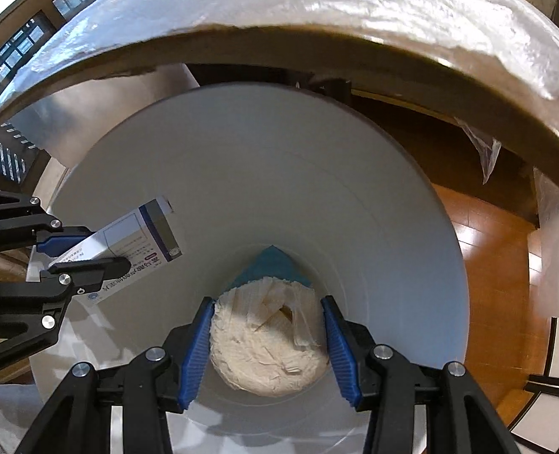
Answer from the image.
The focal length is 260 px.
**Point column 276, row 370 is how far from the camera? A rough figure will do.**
It's roughly 9cm from the lens.

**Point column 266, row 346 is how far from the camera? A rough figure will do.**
It's roughly 9cm from the lens.

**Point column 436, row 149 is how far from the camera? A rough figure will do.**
It's roughly 77cm from the lens.

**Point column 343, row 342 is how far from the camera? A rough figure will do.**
It's roughly 8cm from the lens.

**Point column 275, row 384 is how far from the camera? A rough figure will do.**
It's roughly 9cm from the lens.

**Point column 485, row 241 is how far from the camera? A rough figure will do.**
It's roughly 70cm from the lens.

